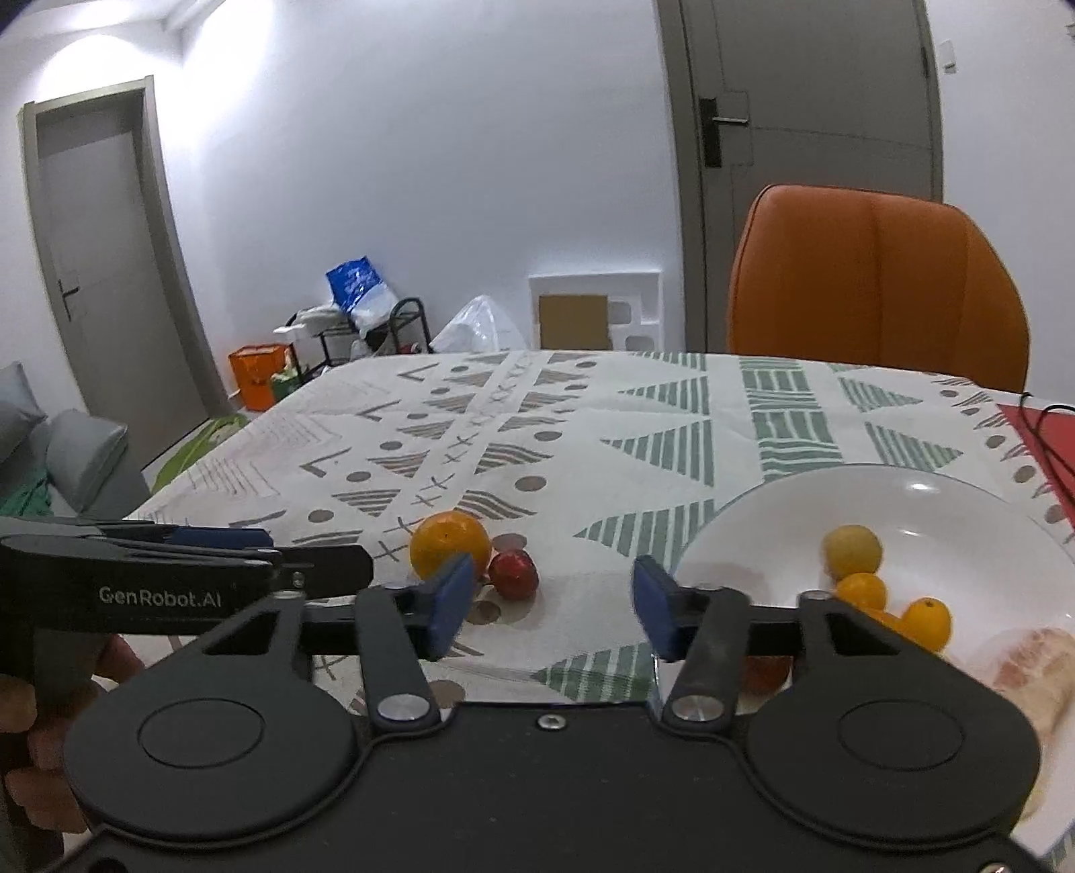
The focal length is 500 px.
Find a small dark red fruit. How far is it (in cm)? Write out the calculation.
Location: (512, 574)
Opposite edges: (505, 551), (521, 600)
Apparent span = √((521 − 505)² + (600 − 551)²) = 52 px
True span ≈ 2.4 cm
Distance from the camera = focal length × true span / apparent span = 500 × 2.4 / 52 = 23.1 cm
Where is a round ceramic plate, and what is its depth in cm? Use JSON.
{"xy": [953, 540], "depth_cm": 18.5}
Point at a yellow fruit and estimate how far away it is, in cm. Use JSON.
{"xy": [852, 546], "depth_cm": 19.3}
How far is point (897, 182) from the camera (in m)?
1.14
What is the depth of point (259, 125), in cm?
165.1
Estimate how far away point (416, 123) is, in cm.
152.5
